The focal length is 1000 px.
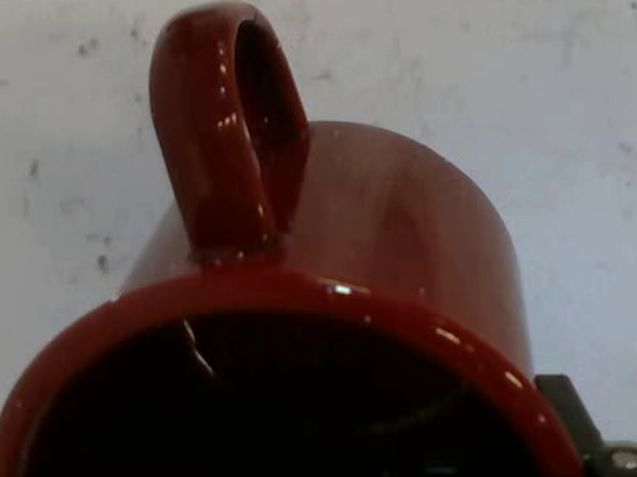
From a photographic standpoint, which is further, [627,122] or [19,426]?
[627,122]

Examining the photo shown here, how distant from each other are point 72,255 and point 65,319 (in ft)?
0.06

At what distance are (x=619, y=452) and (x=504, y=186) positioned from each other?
0.16 m

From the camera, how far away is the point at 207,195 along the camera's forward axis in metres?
0.14

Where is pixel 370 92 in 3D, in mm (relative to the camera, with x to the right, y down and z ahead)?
(15, -44, 301)

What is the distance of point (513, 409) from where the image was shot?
13.0cm

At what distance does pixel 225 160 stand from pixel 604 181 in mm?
181

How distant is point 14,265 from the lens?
0.30 m

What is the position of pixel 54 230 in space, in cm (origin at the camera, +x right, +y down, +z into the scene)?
(-7.8, -0.2, 29.9)

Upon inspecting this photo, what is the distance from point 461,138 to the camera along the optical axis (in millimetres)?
295

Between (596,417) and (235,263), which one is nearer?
(235,263)

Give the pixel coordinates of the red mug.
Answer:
(313,413)

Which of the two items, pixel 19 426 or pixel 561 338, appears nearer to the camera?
pixel 19 426

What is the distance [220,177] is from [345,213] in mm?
23

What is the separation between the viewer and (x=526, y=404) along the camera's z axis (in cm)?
13.0

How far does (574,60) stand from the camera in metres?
0.30

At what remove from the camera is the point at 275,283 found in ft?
0.41

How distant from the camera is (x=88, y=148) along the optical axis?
0.999 ft
